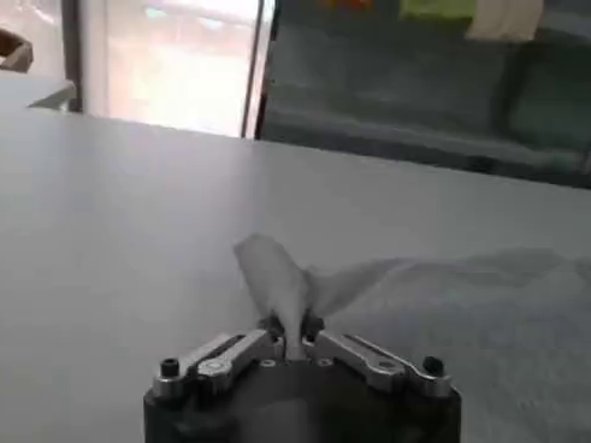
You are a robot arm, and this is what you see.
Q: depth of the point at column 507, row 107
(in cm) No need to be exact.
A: approx. 151 cm
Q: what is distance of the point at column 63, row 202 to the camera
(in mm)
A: approx. 308 mm
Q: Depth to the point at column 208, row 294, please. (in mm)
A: approx. 248 mm
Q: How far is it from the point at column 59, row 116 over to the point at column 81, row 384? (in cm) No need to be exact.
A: approx. 44 cm
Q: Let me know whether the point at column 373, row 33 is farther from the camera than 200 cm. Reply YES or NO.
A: NO
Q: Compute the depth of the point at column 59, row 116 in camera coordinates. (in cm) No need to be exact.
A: approx. 50 cm
